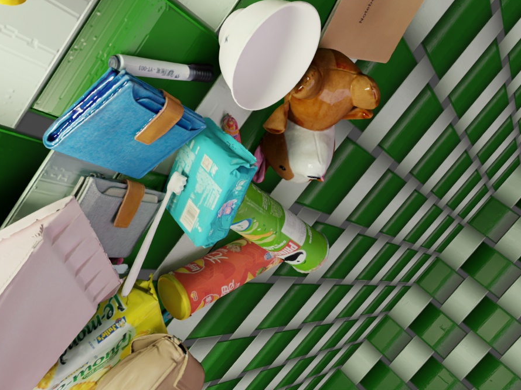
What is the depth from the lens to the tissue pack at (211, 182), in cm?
62.2
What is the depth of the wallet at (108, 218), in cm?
59.4
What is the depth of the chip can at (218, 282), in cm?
83.8
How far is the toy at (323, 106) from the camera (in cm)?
68.6
